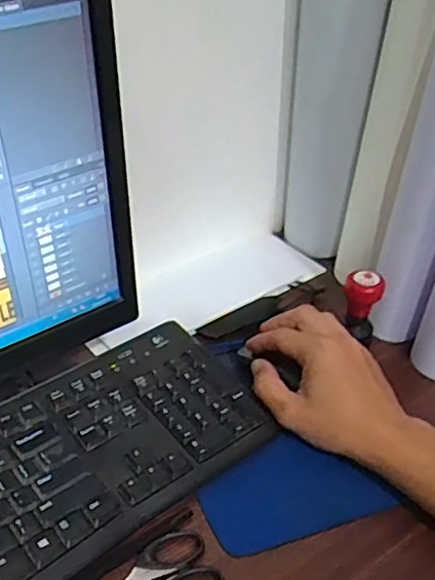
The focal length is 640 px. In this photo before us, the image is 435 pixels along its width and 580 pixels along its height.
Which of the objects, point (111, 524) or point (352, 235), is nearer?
point (111, 524)

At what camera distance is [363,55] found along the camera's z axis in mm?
600

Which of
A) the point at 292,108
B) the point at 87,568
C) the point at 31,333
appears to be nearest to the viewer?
the point at 87,568

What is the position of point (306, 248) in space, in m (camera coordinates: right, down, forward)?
(0.099, -0.043, 0.750)

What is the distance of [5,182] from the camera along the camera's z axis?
1.314ft

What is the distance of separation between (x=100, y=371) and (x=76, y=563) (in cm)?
16.7

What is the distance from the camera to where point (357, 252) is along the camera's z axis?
0.675 metres

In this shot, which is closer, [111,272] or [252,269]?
[111,272]

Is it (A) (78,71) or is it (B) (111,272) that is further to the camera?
(B) (111,272)

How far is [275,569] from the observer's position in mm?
429

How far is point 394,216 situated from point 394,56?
128 millimetres

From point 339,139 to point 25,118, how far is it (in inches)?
13.49

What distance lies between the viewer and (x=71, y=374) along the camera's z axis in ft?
1.703

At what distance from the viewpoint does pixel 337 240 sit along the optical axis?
715 mm

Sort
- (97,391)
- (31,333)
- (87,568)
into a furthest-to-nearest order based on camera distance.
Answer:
(97,391), (31,333), (87,568)

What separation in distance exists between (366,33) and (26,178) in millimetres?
336

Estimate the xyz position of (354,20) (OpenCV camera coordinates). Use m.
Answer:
(0.112, -0.218, 0.579)

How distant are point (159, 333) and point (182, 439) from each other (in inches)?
4.59

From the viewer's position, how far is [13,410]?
486mm

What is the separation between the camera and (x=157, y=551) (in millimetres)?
424

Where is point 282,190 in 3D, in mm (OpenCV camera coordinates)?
(71, -106, 740)

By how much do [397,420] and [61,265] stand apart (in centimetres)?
27.4

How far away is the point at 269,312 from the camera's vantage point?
2.132ft
